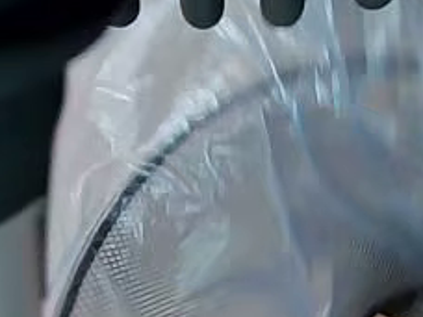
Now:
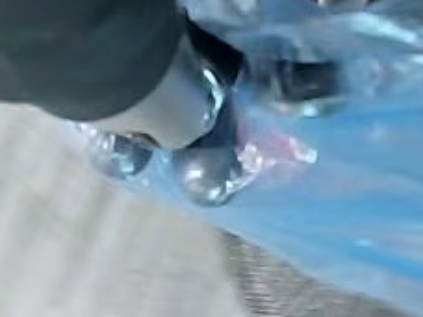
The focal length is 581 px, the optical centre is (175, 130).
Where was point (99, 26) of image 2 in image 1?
on the gripper
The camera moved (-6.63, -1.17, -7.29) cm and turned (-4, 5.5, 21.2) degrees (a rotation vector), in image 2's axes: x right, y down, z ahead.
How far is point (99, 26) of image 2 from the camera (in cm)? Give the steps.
Same point in image 1: it moves with the camera, so can't triangulate
Estimated depth ≈ 6.2 cm
